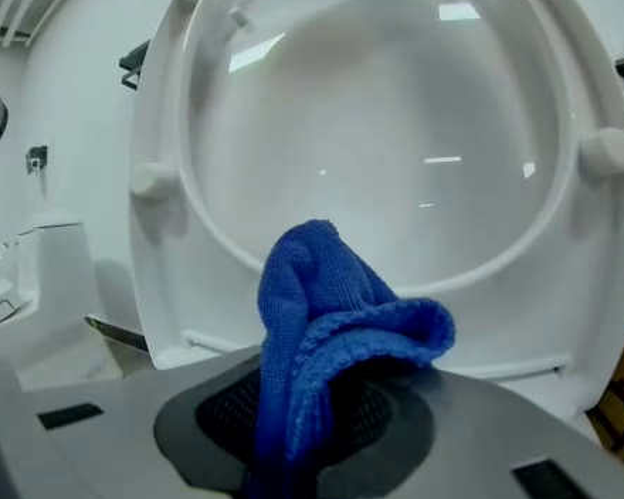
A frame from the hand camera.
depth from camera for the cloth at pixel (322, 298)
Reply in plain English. The camera sees the cloth at pixel (322, 298) at a depth of 8.8 centimeters.
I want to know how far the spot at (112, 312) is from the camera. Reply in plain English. The camera is separated from the spot at (112, 312) by 78.9 centimeters.
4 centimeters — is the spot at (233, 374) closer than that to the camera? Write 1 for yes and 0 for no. 0
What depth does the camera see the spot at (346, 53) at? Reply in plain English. The spot at (346, 53) sits 15.7 centimeters from the camera.
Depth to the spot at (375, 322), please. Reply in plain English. The estimated depth of the spot at (375, 322) from the camera is 7.9 centimeters.
